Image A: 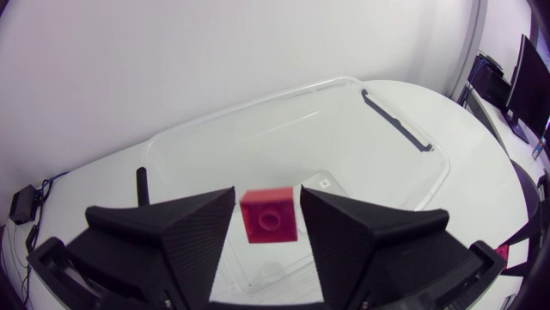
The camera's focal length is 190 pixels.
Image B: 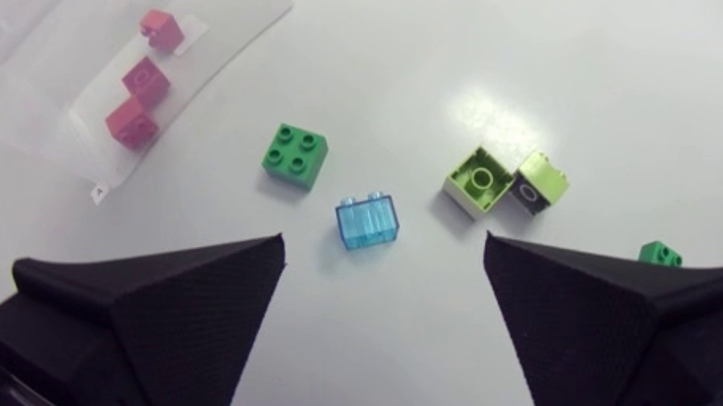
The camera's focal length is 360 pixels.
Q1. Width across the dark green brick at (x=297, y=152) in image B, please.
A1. I'd say 36 mm.

